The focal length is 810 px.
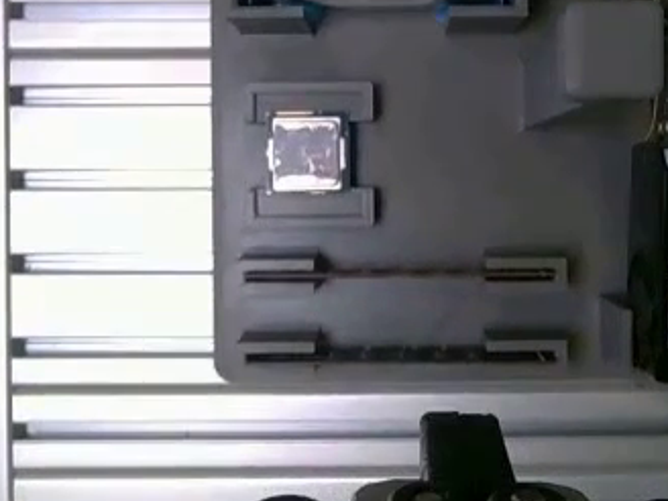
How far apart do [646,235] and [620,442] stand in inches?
4.63

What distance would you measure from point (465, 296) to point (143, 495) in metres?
0.179

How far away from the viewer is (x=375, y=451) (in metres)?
0.386

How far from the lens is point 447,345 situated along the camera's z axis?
0.369 m

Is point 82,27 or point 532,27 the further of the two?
point 82,27

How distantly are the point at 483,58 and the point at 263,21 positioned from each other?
10.1 centimetres

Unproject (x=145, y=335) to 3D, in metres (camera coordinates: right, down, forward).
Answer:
(-0.087, 0.039, 0.389)

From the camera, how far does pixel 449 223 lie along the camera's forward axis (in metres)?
0.365

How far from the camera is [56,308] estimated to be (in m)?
0.391

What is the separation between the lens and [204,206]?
0.381m

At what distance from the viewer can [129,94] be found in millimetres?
380

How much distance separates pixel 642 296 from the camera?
1.031 ft

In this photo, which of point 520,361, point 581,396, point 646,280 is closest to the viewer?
point 646,280

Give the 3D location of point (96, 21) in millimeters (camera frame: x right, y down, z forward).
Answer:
(-110, -107, 378)

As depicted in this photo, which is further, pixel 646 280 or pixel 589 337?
pixel 589 337

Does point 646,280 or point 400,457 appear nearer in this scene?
point 646,280

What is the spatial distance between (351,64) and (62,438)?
222 millimetres

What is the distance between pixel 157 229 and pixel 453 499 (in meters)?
0.289

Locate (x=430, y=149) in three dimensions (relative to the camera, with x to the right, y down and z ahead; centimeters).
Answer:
(4.4, -4.6, 36.3)

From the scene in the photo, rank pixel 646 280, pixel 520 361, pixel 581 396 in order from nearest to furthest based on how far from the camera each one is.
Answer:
pixel 646 280
pixel 520 361
pixel 581 396

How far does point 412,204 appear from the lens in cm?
36.6

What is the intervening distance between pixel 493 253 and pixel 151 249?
0.159 meters

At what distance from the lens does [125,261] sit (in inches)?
15.23
